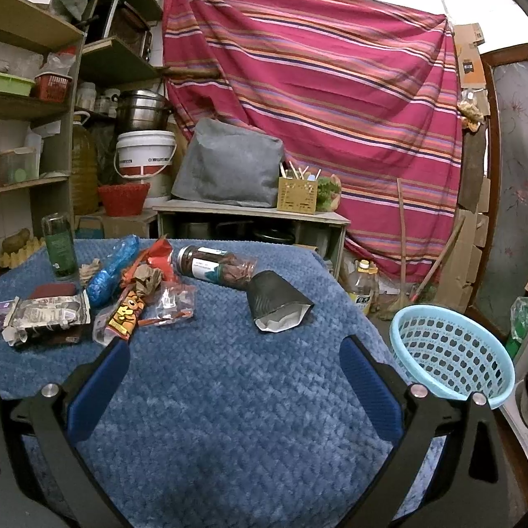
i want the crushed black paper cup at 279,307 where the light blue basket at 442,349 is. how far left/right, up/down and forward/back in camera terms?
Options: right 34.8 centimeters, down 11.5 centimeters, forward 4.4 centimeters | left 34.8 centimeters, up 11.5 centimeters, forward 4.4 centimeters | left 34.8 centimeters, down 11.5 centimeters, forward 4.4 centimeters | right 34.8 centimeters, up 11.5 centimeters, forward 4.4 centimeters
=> right 34.8 centimeters, down 11.5 centimeters, forward 4.4 centimeters
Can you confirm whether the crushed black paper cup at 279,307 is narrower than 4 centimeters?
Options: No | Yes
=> No
